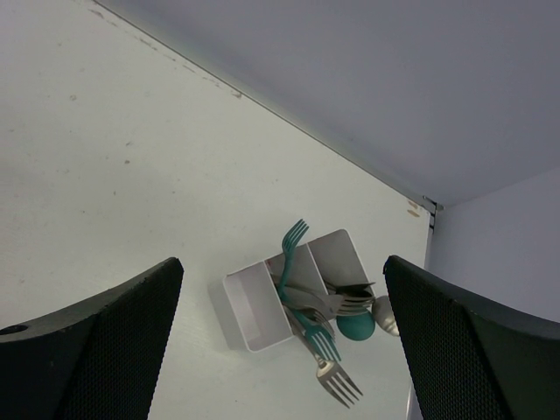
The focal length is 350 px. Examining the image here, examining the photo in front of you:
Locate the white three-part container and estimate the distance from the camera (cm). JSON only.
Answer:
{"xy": [254, 311], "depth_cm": 45.7}

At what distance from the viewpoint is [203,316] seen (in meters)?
0.439

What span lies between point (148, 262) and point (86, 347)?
374 mm

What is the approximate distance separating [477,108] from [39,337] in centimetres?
59.0

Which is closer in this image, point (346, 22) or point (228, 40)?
point (346, 22)

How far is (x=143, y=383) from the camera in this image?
107 mm

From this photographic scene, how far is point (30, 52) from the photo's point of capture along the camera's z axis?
440 mm

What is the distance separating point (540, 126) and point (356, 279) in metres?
0.376

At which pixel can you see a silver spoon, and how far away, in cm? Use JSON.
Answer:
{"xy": [382, 315], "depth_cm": 38.2}

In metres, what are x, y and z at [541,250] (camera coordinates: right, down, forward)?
(0.394, 0.055, 0.527)

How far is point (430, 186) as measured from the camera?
0.702m

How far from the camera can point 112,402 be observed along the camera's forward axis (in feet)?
0.292

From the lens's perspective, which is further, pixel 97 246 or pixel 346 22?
pixel 346 22

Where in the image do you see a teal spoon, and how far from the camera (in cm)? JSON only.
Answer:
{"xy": [356, 325], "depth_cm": 37.6}

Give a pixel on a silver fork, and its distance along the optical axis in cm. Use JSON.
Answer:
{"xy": [337, 381], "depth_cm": 34.0}

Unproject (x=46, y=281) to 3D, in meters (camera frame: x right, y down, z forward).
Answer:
(-0.264, 0.072, 0.374)

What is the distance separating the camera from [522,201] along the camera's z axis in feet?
1.946

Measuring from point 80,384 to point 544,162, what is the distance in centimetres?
69.2

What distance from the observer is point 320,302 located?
402mm

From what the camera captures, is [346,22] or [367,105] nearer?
[346,22]

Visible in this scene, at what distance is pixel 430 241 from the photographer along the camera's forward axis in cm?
69.9
